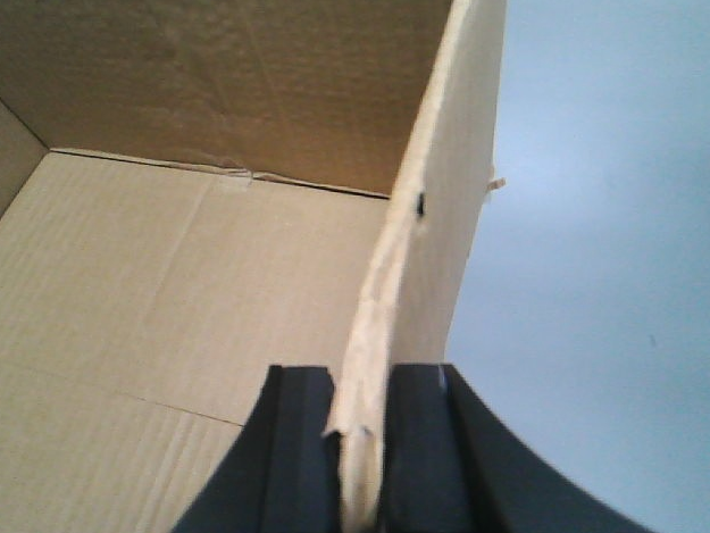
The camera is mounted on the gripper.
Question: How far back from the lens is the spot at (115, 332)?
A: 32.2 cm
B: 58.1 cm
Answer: A: 32.2 cm

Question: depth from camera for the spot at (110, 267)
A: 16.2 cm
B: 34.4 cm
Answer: B: 34.4 cm

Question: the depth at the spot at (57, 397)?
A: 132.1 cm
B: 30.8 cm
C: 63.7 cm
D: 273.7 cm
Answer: B: 30.8 cm

